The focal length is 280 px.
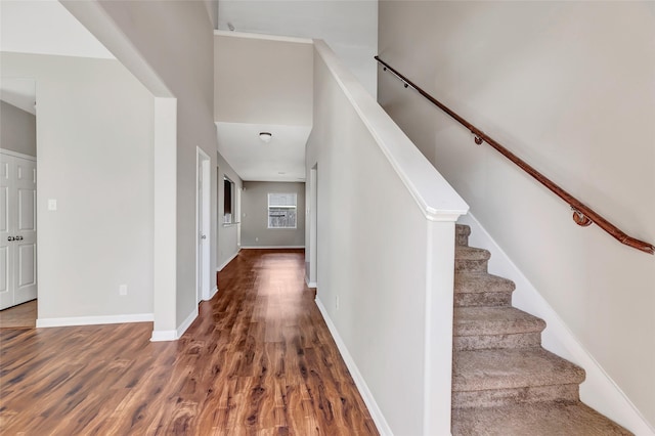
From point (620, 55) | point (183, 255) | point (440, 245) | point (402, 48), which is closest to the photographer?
point (440, 245)

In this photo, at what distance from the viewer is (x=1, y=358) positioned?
7.23 ft

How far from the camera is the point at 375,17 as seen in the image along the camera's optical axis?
452 centimetres

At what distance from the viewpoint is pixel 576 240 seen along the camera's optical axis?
1.54 metres

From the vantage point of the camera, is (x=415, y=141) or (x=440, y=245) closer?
(x=440, y=245)

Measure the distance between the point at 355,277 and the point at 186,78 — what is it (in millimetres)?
2503

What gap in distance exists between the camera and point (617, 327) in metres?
1.34

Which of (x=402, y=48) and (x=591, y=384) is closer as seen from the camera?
(x=591, y=384)

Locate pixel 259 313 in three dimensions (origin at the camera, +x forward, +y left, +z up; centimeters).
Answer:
(326, 79, -111)

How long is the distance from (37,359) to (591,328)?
3.75 m

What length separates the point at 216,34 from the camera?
12.3ft

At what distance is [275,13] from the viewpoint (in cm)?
445

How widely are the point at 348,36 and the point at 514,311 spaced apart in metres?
4.56

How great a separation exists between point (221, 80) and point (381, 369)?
155 inches

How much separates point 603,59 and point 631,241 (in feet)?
3.03

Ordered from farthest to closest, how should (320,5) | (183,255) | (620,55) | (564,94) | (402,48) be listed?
(320,5) → (402,48) → (183,255) → (564,94) → (620,55)

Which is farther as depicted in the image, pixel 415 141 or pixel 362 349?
pixel 415 141

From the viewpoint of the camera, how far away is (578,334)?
1525 millimetres

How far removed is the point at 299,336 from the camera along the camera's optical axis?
2.65 meters

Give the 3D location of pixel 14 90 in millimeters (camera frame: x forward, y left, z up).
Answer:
(3045, 3377, 1376)

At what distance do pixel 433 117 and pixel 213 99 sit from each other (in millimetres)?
2802

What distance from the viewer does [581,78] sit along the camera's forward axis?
1.52 meters

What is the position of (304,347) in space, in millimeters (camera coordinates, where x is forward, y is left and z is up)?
(2422, 198, -1112)
